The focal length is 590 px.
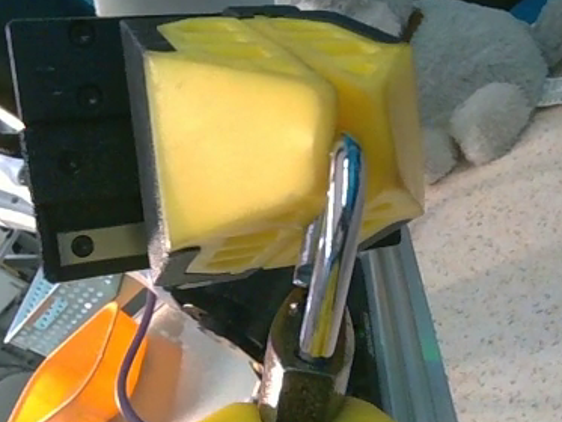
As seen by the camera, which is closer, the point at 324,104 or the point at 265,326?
the point at 324,104

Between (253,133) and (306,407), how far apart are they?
4.0 cm

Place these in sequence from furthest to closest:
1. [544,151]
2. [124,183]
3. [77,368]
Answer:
[77,368] → [544,151] → [124,183]

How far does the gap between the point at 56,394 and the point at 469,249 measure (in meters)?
0.683

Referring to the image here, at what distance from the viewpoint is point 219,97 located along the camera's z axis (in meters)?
0.092

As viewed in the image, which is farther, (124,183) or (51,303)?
(51,303)

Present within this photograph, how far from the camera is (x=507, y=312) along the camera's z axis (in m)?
0.376

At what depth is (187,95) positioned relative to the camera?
0.095 metres

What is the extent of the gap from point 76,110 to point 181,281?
0.165ft

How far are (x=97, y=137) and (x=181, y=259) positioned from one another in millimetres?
56

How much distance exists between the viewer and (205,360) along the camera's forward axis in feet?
2.157

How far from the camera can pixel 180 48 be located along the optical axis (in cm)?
10.1

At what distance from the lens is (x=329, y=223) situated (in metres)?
0.077

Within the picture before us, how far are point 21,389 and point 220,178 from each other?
4.177ft

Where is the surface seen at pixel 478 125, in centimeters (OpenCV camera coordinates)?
(15.3, -6.6, 45.9)

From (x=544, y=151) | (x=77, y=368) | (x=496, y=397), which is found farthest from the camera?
(x=77, y=368)

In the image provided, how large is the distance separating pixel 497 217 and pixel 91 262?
13.70 inches

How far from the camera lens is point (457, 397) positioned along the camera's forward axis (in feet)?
1.199

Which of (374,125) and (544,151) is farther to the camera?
(544,151)

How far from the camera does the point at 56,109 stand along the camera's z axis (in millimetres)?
142

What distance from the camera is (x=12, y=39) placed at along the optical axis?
0.449 feet

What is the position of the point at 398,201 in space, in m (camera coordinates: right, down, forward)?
(0.019, -0.002, 0.097)

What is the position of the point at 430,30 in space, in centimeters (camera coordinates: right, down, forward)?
(11.2, -13.5, 44.5)
